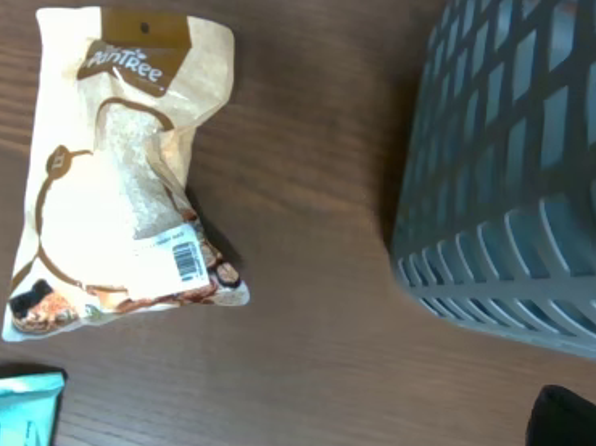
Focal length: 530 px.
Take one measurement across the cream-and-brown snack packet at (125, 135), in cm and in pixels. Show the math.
True span ≈ 20.2 cm
Opposite edges: (125, 12), (125, 313)
Apparent span = 313 − 12 = 301 px
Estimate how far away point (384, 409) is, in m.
0.351
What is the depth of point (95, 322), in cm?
32.8
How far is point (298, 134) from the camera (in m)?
0.381
